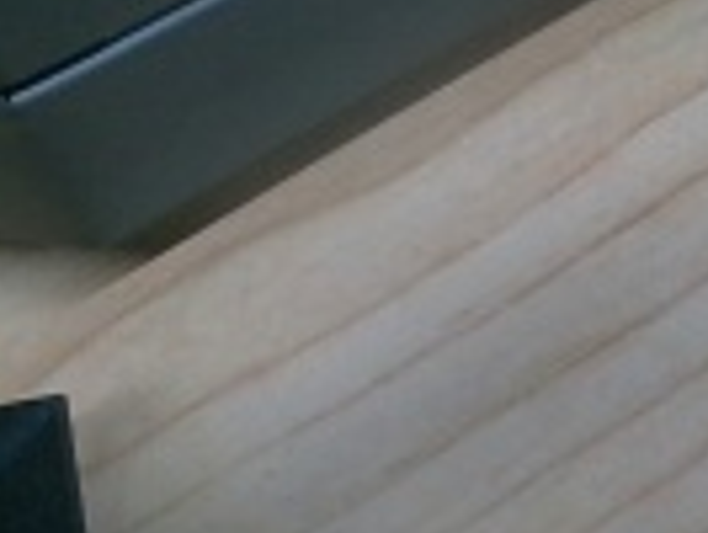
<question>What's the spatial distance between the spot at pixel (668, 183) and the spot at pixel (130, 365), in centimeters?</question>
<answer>Around 7.0 centimetres, point to point.</answer>
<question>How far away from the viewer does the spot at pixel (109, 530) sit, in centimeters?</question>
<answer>Depth: 12.7 centimetres.</answer>
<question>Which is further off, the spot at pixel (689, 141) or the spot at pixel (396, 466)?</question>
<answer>The spot at pixel (689, 141) is farther.</answer>
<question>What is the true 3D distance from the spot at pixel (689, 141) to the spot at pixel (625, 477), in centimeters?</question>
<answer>Looks like 5.0 centimetres.</answer>
